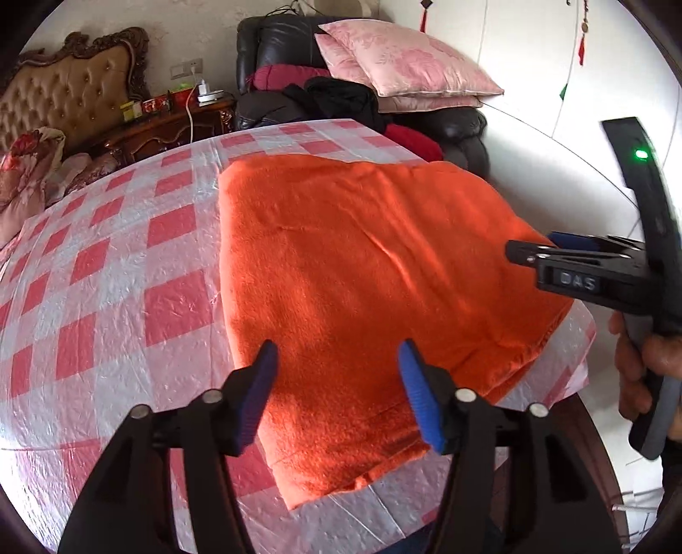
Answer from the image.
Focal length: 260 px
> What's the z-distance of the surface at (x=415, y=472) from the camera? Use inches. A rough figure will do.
I'd say 4in.
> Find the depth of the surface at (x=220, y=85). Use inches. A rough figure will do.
It's 40in away.
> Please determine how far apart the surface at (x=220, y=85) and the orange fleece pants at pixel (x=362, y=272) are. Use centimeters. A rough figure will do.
150cm
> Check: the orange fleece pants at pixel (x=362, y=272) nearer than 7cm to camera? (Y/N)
N.
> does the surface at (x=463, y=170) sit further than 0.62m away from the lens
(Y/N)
N.
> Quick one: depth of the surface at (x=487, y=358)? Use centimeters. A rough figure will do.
I'd say 13cm.
